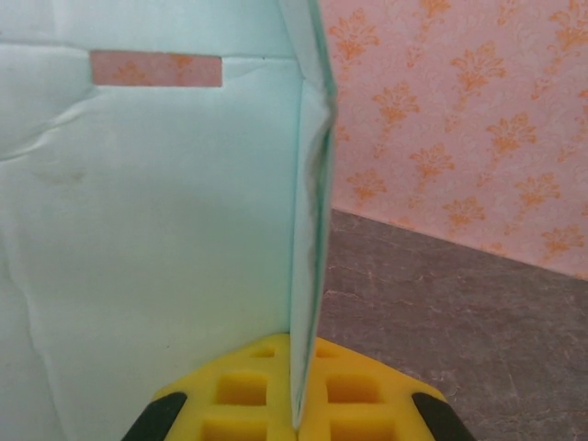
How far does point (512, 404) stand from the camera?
0.343m

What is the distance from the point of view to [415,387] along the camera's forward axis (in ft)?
0.215

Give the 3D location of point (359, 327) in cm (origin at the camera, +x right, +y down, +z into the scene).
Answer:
(6.6, 11.6, 37.9)

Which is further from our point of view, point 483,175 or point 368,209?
point 368,209

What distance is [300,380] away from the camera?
0.219 feet

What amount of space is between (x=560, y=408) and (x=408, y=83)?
1.237 feet

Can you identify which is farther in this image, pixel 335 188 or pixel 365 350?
pixel 335 188

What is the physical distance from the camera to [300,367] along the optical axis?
0.072m

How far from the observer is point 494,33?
1.239ft

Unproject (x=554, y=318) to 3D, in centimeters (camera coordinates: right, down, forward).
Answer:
(31.6, 12.4, 43.8)

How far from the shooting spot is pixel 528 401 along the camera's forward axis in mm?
349

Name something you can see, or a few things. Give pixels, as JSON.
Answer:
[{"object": "folded panel", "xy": [157, 230]}]

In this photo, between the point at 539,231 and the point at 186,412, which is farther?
the point at 539,231

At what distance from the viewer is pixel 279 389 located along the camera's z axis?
0.066 m

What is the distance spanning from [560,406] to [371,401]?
15.78 inches

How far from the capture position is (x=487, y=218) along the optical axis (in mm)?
508

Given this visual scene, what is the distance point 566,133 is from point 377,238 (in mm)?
255

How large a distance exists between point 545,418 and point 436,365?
10.5 centimetres
